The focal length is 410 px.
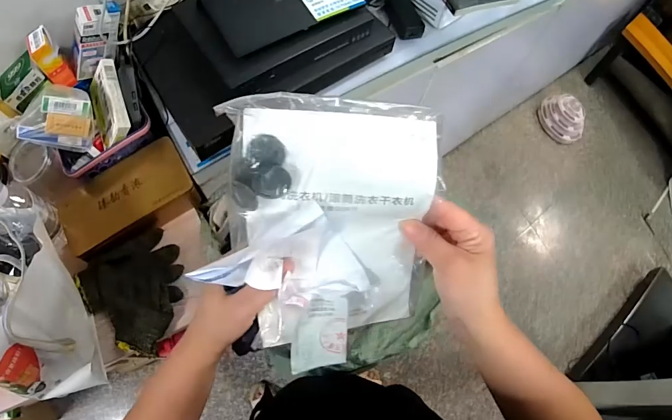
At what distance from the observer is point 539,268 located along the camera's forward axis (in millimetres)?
1454

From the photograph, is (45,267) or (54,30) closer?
(45,267)

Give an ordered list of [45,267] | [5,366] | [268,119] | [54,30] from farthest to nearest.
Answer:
[54,30], [45,267], [5,366], [268,119]

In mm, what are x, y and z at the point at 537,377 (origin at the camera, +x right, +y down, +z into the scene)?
(176, 149, 307)

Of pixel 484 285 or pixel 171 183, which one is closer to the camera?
pixel 484 285

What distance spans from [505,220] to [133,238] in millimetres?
1338

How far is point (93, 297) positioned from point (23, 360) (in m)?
0.198

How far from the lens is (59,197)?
0.610 m

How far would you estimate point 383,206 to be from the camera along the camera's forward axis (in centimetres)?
32.3

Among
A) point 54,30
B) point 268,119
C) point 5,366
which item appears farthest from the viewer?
point 54,30

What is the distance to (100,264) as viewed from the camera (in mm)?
594

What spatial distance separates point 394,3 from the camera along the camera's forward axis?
705mm

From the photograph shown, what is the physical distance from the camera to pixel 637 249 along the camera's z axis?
1457 millimetres

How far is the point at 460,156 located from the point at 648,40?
107.5 cm

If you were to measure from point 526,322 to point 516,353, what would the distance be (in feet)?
3.961

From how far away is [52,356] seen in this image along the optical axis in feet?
1.456

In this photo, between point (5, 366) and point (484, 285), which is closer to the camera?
point (484, 285)

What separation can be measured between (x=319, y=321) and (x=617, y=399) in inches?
41.03

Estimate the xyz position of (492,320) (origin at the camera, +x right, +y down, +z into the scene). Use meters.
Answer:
(0.131, 0.093, 0.317)

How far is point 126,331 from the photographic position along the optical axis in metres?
0.577

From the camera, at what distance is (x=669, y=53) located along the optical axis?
1313mm

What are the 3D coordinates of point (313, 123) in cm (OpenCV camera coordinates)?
(-1.6, -6.3, 29.5)

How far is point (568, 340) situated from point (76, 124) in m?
1.602
